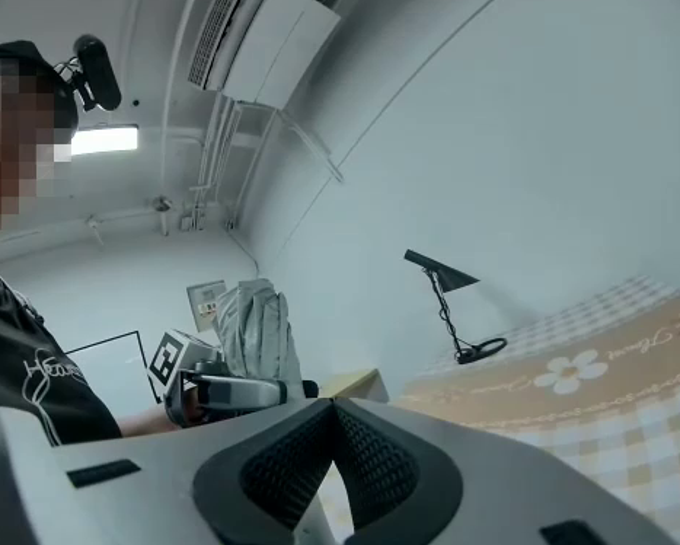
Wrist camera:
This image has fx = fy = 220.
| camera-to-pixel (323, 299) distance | 1.90 meters |
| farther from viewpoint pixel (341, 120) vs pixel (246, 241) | pixel (246, 241) |
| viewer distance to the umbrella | not in view |
